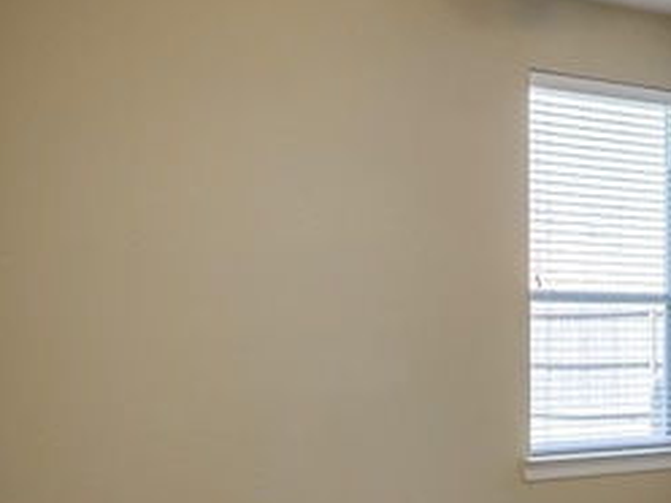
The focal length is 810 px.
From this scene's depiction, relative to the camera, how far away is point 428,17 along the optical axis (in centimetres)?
366

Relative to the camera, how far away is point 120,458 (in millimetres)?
3232

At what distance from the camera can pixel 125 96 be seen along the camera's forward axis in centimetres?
336

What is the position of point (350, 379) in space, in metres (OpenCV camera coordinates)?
(0.08, 0.55, 3.45)

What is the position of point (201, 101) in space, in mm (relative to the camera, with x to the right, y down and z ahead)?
(-480, -567, 3414)

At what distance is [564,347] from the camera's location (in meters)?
3.72

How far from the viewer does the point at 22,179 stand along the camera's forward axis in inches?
128

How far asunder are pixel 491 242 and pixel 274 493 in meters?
1.43

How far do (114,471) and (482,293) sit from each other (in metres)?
1.65

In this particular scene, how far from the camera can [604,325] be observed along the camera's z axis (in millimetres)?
3794

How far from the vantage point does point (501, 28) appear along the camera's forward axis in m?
3.74

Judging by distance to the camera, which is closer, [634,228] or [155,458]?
[155,458]

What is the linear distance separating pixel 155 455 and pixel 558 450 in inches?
69.6

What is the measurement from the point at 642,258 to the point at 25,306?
2.70 m

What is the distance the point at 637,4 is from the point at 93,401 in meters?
2.98

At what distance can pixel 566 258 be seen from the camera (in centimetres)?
376

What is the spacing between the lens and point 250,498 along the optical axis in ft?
10.9

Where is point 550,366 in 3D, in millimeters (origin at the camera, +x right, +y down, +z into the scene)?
(1020, 543, 3698)

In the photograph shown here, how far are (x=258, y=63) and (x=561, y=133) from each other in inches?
55.5

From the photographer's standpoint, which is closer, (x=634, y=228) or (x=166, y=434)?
(x=166, y=434)
